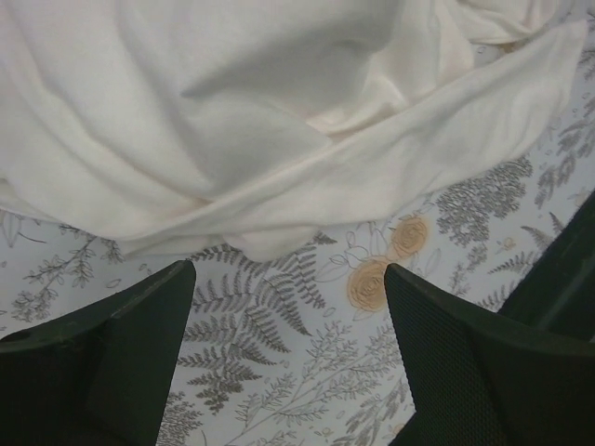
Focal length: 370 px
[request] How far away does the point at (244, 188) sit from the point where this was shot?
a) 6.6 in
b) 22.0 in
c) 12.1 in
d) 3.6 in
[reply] a)
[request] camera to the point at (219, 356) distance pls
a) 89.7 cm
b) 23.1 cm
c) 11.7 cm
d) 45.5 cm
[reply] b)
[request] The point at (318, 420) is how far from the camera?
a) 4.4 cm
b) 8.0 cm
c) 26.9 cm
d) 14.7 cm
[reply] c)
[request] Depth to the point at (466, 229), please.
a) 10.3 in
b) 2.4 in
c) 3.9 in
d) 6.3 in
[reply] a)
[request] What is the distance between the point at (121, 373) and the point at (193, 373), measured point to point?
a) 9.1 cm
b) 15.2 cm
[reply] b)
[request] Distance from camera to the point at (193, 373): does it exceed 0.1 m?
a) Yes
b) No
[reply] a)
